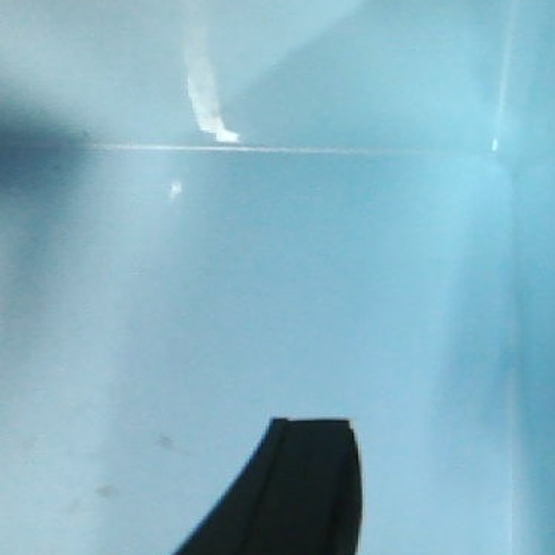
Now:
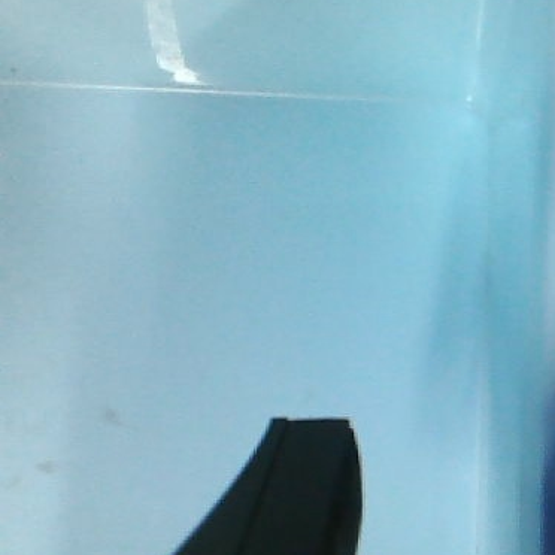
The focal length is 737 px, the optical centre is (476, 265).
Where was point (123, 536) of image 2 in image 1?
hidden
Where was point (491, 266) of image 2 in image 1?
[509, 313]
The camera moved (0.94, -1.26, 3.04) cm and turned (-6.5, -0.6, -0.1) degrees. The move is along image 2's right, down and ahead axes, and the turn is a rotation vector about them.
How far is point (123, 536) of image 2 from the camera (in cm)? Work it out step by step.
Same point in image 1: hidden, so can't triangulate
Estimated depth ≈ 19.2 cm
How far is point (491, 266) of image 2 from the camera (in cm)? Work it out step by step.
Same point in image 1: (509, 313)
Lens distortion: small
Corrected for the turn = (509, 313) rotated by (6.5, 0.6, 0.1) degrees = (517, 229)
Parallax in y = 229 - 266 = -37 px
Pixels from centre = 229 - 265 = -36 px
Depth = (focal length · move down - pixels from centre · move ahead) / parallax = (737 · (-1.26) - (-36) · 3.04) / (-37) = (-928.62 - (-109.44)) / (-37) = -819.18 / (-37) = 22.1 cm
